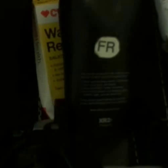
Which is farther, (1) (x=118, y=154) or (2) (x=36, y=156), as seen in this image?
(1) (x=118, y=154)

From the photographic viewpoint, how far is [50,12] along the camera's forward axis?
16.0cm

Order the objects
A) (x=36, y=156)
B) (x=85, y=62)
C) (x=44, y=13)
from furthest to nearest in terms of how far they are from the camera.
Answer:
(x=44, y=13), (x=85, y=62), (x=36, y=156)

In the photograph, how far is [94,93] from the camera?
14.2cm

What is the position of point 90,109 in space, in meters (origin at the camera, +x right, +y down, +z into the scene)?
(0.004, 0.015, 0.144)

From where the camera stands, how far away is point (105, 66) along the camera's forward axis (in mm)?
139

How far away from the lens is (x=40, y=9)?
6.21 inches

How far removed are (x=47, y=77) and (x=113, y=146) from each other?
2.42 inches

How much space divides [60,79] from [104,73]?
3.6cm

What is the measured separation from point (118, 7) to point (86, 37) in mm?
23

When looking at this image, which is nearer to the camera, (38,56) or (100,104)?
(100,104)

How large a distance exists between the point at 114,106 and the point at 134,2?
59 millimetres

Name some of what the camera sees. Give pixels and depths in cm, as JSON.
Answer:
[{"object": "yellow-and-white carton", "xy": [48, 52], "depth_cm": 16.1}, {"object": "remote", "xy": [104, 76], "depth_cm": 14.0}, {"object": "white sticker", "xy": [107, 47], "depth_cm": 13.7}]

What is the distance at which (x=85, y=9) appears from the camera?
13.3 centimetres

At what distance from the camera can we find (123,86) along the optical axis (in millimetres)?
144

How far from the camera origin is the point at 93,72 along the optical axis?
139 mm

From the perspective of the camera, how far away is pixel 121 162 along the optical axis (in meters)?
0.15

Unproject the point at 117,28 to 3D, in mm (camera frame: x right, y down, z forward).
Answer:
(18, -30, 136)
